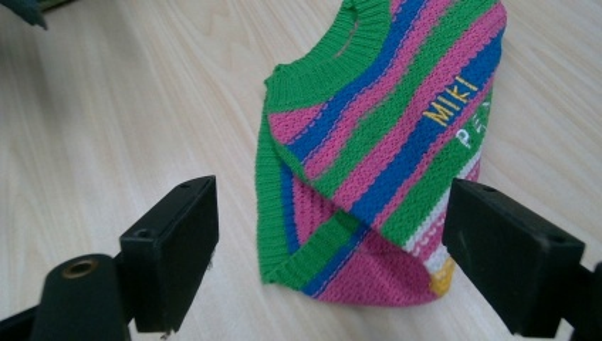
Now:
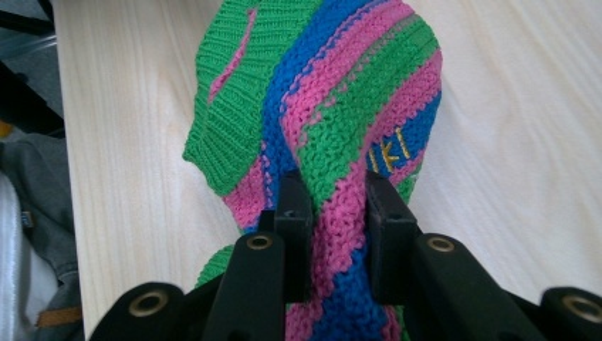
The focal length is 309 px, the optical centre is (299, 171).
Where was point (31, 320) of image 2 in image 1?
out of view
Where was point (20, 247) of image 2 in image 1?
out of view
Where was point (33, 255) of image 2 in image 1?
out of view
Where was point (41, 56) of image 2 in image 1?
out of view
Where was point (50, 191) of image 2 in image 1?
out of view
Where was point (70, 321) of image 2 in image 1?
out of view
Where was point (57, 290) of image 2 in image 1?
out of view
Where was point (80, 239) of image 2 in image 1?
out of view
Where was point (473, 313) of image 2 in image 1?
on the gripper
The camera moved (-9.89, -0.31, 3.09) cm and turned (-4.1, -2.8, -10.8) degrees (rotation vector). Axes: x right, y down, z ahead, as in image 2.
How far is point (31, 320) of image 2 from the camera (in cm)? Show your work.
Same point in image 1: out of view, so can't triangulate
Estimated depth ≈ 23.3 cm
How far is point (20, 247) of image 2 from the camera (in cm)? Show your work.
Same point in image 1: out of view, so can't triangulate
Estimated depth ≈ 24.6 cm
